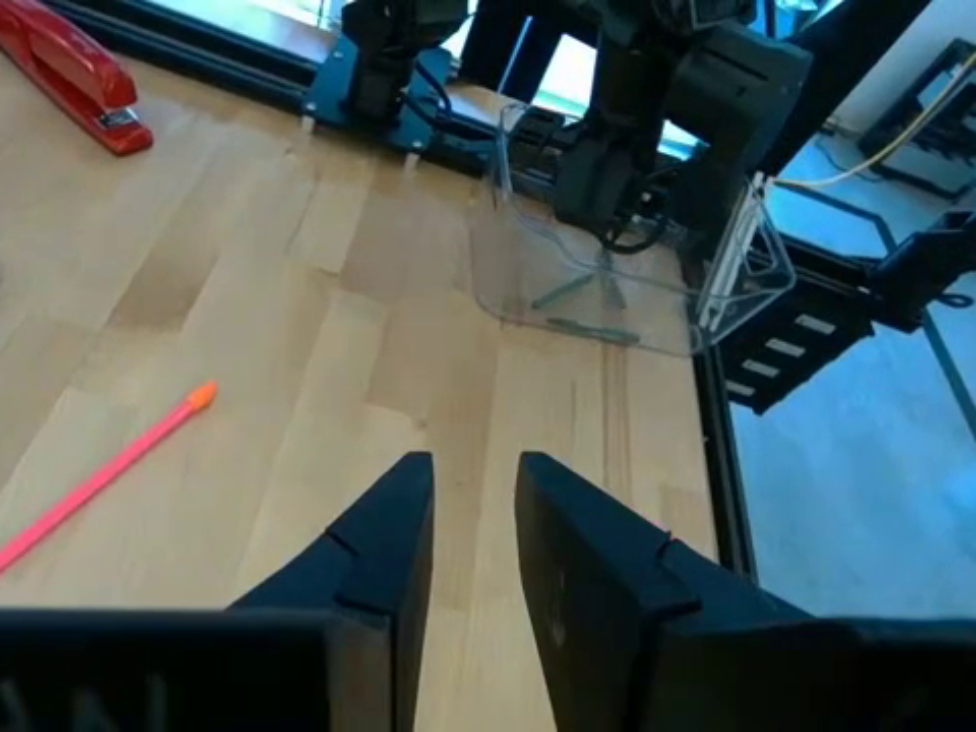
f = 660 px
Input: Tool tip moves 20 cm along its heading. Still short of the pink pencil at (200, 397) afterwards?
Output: yes
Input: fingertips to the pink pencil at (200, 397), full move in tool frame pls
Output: Shift 15.6 cm left, 11.0 cm down and 31.0 cm forward.
